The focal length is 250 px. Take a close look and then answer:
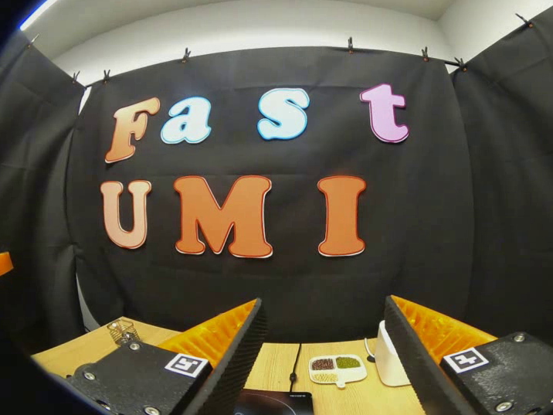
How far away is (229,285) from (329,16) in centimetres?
159.9

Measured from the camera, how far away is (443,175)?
80.0 centimetres

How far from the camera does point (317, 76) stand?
0.871 metres

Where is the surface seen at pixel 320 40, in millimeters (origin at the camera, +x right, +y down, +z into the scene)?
(170, -923, 938)

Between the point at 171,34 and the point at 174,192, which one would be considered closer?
the point at 174,192

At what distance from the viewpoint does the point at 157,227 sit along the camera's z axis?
0.878m

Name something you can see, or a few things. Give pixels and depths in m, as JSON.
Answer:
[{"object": "small white dish", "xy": [337, 369], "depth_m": 0.531}]

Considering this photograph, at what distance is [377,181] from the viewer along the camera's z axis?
0.822 metres

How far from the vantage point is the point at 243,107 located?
88.2cm

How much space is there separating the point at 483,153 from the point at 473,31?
3.088ft

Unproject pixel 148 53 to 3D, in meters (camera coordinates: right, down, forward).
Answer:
(-0.806, -0.960, 1.012)

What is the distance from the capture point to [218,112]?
891 millimetres

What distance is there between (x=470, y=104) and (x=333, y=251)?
3.189ft

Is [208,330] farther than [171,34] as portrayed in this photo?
No

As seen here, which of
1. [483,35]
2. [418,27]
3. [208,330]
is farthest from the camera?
[418,27]

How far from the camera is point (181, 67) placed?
94.3 centimetres

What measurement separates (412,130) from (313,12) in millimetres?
1015

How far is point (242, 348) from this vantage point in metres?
0.101
